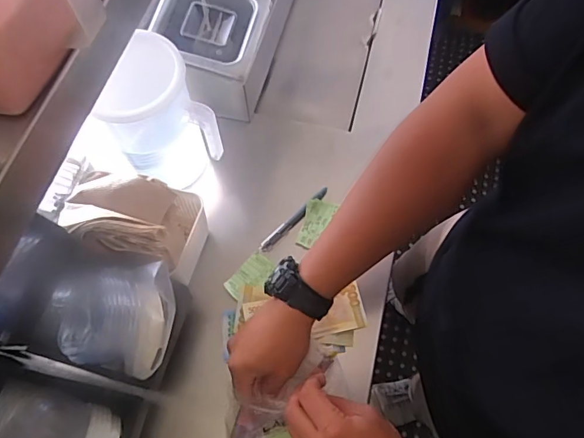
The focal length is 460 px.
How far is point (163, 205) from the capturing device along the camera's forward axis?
626mm

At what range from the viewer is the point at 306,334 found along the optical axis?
49.4 centimetres

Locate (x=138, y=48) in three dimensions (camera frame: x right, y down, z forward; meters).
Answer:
(-0.192, -0.214, 0.575)

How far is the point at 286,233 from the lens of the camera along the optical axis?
26.30 inches

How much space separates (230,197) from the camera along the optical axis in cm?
77.3

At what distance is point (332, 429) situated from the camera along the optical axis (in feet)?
1.403

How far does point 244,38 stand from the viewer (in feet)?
2.361

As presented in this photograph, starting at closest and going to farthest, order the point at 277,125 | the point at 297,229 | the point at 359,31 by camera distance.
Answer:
the point at 297,229
the point at 277,125
the point at 359,31

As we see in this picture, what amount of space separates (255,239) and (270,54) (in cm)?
49.1

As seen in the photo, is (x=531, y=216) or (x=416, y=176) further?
(x=416, y=176)

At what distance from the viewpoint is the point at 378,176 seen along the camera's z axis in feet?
1.471

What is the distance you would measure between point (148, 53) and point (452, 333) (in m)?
0.501

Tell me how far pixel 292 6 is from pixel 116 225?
2.322ft

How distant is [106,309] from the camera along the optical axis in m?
0.500

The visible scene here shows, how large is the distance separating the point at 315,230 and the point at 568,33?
418 mm

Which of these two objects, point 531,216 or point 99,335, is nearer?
point 531,216

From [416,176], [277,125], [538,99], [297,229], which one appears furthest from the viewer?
[277,125]

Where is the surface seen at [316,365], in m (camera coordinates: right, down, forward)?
(0.028, 0.167, 0.522)

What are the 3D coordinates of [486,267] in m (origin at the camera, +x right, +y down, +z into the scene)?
(0.184, 0.046, 0.433)

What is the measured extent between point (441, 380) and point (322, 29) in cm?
81.7

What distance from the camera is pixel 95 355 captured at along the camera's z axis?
48.4 centimetres

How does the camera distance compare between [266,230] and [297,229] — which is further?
[266,230]

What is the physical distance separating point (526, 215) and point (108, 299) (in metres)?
0.425
